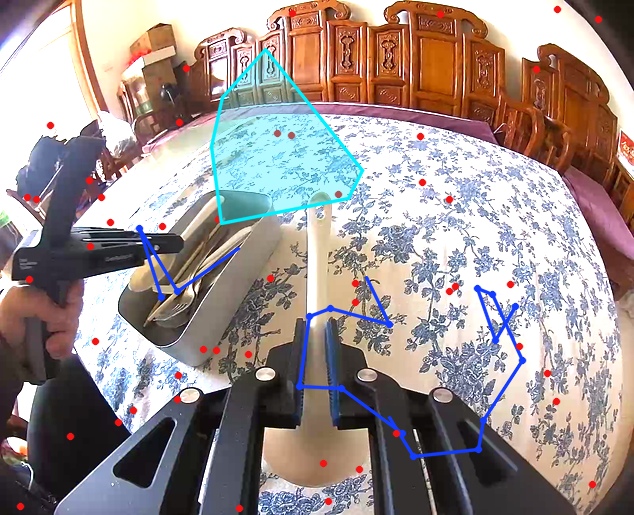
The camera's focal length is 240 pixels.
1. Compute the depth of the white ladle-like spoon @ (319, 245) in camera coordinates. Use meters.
The white ladle-like spoon @ (319, 245) appears at a camera distance of 0.145 m.
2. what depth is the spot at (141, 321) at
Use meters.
Judging by eye, the spot at (141, 321) is 0.237 m from the camera.
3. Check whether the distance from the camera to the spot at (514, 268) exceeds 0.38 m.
no
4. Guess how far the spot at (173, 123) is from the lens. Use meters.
Looking through the camera, the spot at (173, 123) is about 1.369 m away.
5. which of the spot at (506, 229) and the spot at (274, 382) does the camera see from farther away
Between the spot at (506, 229) and the spot at (274, 382), the more distant from the lens is the spot at (506, 229).
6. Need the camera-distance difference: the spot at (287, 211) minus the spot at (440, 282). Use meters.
The distance from the camera to the spot at (287, 211) exceeds that to the spot at (440, 282) by 0.102 m.
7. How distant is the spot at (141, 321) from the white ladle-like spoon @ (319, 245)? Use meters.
As the crow flies, the white ladle-like spoon @ (319, 245) to the spot at (141, 321) is 0.246 m.
